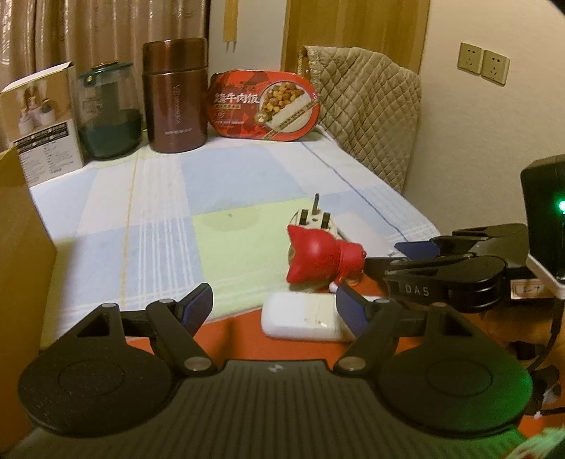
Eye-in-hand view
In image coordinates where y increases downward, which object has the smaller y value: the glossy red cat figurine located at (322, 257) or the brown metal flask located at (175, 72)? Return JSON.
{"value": "the brown metal flask"}
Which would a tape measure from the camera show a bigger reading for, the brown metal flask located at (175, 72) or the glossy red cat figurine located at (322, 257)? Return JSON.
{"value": "the brown metal flask"}
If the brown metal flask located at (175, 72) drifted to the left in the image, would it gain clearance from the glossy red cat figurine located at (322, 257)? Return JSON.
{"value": "yes"}
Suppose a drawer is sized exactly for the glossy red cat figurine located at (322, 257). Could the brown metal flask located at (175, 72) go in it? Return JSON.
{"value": "no"}
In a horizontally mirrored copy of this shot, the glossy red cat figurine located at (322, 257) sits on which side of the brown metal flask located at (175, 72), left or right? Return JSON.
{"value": "left"}
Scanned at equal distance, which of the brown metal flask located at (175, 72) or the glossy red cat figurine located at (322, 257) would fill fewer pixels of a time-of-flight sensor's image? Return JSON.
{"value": "the glossy red cat figurine"}
